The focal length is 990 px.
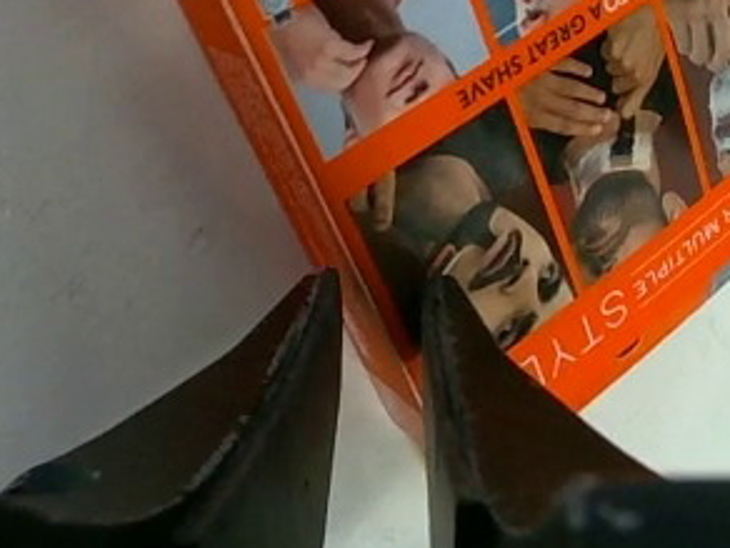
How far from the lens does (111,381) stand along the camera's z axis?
0.153 metres

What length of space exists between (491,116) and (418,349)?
0.037 metres

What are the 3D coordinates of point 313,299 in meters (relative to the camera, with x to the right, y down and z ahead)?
(-0.006, 0.003, 0.129)

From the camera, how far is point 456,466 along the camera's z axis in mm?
80

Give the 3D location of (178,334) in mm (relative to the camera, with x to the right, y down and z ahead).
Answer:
(-29, 9, 157)

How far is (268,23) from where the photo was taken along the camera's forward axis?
4.82 inches

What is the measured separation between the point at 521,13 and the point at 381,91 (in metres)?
0.026

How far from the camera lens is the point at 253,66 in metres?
0.125

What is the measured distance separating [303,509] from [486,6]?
2.98 inches

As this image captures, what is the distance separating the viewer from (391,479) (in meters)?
0.188

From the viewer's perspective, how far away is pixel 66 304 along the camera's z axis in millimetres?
146

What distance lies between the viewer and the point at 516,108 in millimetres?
146

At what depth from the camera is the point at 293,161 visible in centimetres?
13.5

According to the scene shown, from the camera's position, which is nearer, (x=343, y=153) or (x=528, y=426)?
(x=528, y=426)

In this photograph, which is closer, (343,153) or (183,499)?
(183,499)

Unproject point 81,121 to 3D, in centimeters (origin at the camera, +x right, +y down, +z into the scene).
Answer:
(-4.0, -2.2, 13.9)

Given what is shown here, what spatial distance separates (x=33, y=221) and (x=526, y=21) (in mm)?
76

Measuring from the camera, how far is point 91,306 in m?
0.148

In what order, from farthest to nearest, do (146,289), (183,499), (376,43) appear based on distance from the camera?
(146,289) → (376,43) → (183,499)

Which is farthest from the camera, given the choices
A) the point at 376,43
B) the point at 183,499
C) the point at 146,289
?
the point at 146,289

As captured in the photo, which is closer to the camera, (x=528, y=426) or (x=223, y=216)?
(x=528, y=426)

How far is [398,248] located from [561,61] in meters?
0.039

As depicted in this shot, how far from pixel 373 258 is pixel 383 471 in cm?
5.9
